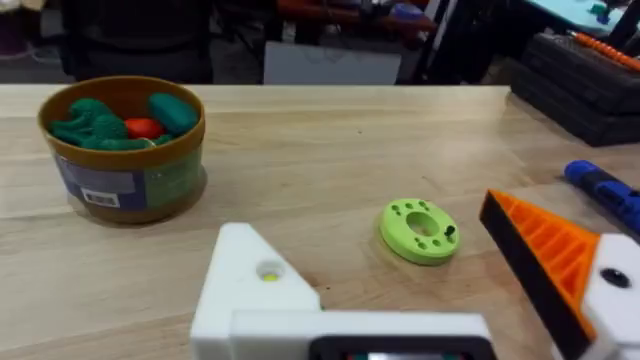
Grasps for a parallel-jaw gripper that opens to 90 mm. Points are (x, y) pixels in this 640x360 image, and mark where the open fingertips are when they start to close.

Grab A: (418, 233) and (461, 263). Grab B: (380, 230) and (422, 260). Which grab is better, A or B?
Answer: A

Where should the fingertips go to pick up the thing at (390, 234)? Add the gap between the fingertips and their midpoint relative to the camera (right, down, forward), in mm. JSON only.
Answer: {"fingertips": [[375, 253], [419, 229]], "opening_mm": 73, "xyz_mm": [91, 64, 408]}

